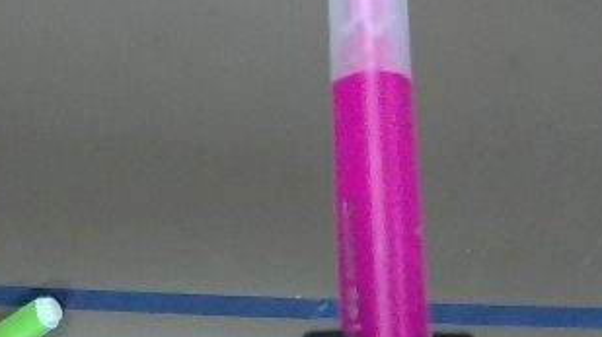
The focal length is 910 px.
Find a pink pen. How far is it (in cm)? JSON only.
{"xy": [371, 86], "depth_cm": 16.7}
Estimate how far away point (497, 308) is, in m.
0.413
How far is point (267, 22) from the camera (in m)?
0.401
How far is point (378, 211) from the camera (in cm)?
15.8
